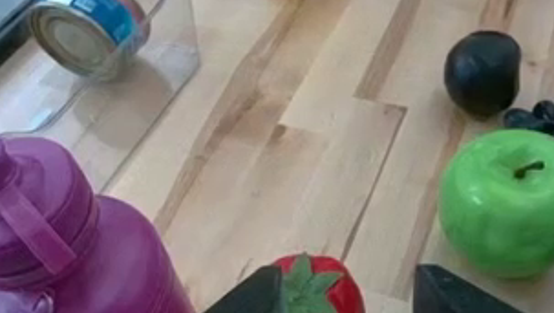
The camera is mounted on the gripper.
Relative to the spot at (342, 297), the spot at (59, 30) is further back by 183 millimetres.
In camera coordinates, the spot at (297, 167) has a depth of 416 millimetres.
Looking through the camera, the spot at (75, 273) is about 196 millimetres away.
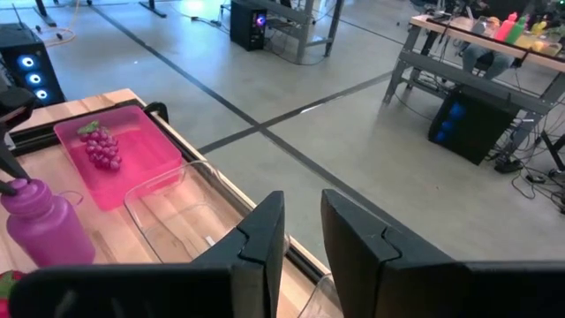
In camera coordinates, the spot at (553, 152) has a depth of 2462 millimetres.
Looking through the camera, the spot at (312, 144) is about 2268 millimetres away.
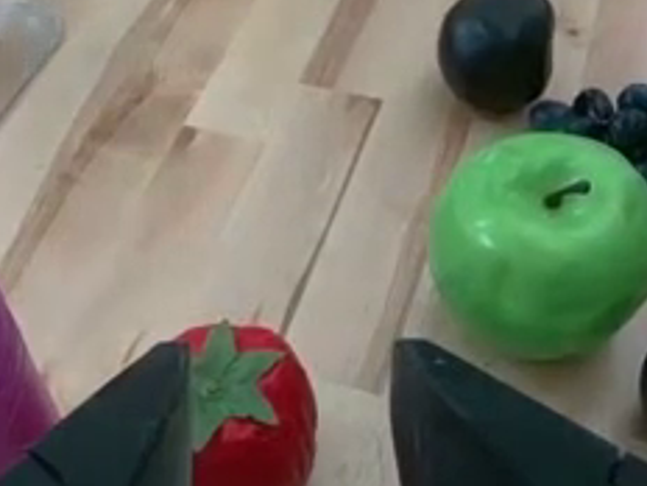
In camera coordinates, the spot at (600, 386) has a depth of 350 millimetres.
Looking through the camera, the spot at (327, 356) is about 357 millimetres away.
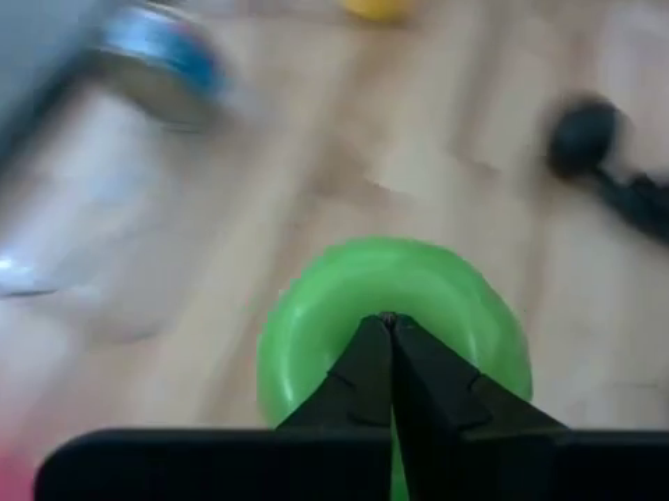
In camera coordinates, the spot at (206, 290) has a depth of 307 millimetres.
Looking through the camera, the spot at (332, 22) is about 426 millimetres away.
